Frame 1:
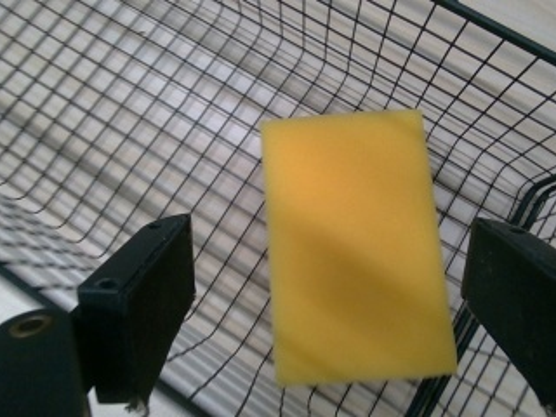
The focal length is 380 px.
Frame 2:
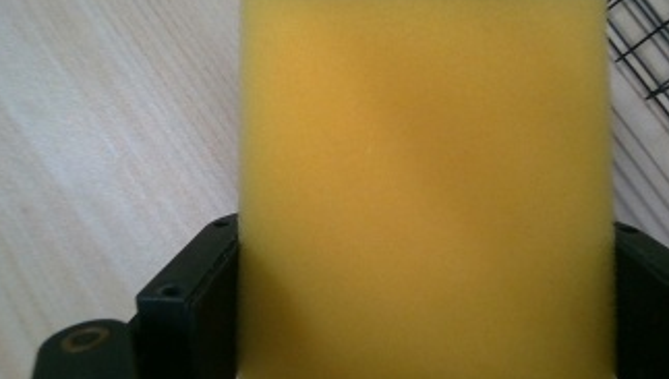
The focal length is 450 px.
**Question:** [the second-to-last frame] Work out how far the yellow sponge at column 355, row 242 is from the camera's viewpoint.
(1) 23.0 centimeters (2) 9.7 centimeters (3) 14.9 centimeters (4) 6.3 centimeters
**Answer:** 3

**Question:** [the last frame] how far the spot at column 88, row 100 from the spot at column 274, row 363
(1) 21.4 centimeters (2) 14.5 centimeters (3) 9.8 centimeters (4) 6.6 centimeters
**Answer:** 3

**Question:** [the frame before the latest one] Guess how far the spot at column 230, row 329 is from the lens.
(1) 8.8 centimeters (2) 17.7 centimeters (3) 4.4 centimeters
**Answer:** 2

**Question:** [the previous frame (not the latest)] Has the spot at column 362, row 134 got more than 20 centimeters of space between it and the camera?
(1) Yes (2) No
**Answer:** 2

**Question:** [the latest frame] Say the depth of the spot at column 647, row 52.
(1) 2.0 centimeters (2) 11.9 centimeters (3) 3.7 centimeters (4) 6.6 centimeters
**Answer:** 2

